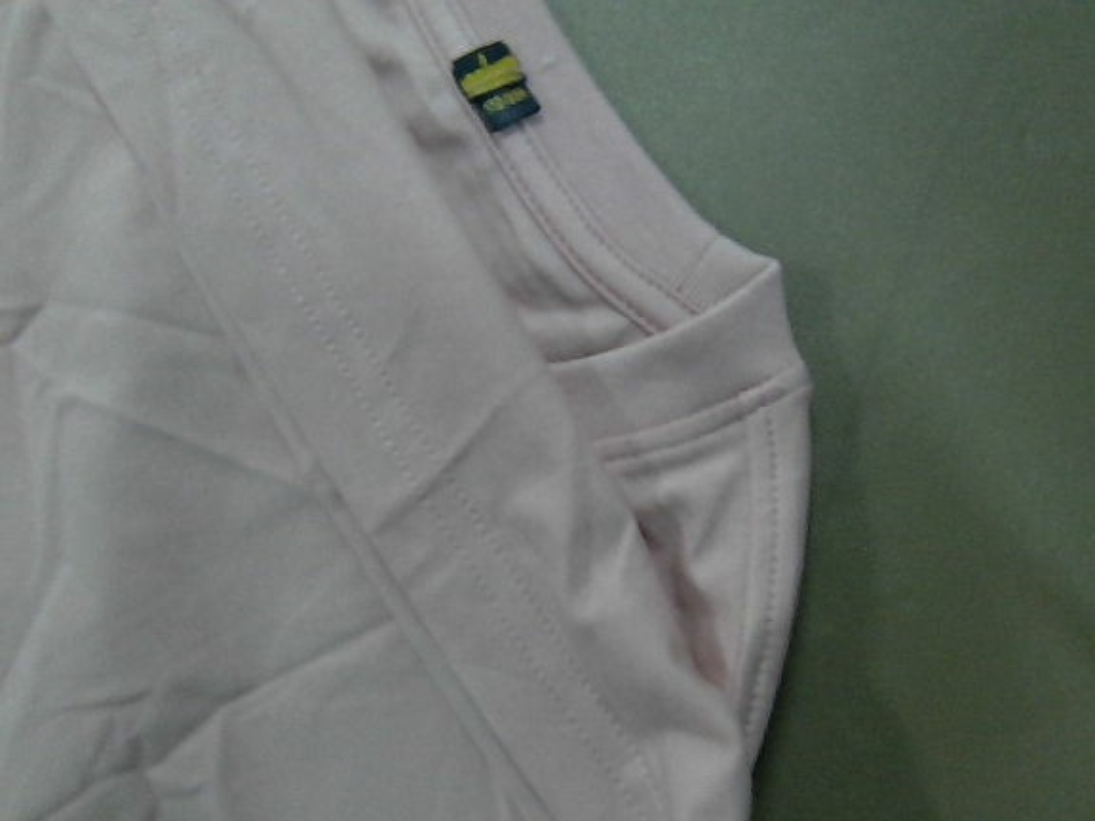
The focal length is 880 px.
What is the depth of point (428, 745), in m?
0.175
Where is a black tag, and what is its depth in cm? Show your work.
Pixel: (491, 82)
Edge pixels: (476, 49), (512, 122)
Size in pixels = sqrt((512 - 476)**2 + (122 - 49)**2) = 81 px
Physical size ~ 1.8 cm
Distance = focal length * physical size / size in pixels = 880 * 1.8 / 81 = 19.6 cm
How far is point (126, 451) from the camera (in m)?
0.184
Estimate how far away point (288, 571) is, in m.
0.181
